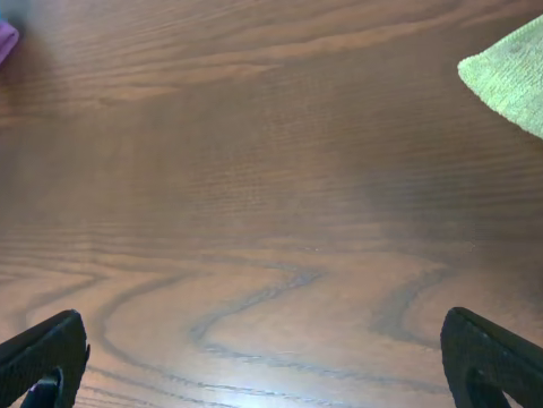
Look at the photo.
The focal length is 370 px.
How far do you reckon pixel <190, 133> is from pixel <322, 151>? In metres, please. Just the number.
0.126
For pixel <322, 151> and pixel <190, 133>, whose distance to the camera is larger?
pixel <190, 133>
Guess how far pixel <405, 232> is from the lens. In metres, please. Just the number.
0.250
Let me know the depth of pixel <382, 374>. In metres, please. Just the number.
0.230
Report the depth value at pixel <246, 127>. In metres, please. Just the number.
0.317
